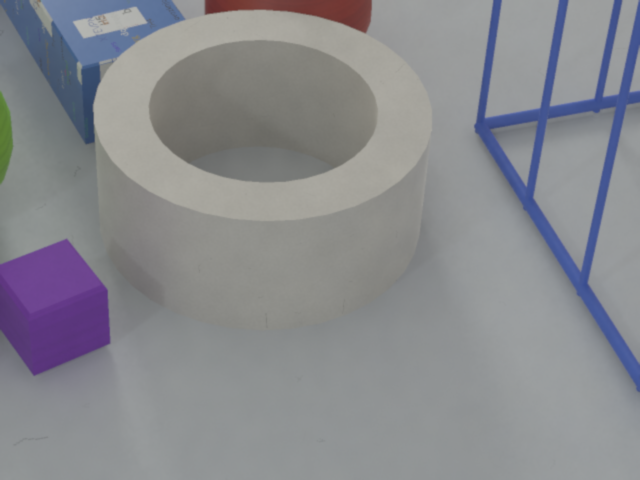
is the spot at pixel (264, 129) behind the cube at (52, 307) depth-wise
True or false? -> True.
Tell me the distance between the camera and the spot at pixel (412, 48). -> 662 mm.
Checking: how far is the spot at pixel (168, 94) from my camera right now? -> 573 mm.
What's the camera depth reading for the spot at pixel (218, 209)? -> 514 mm.
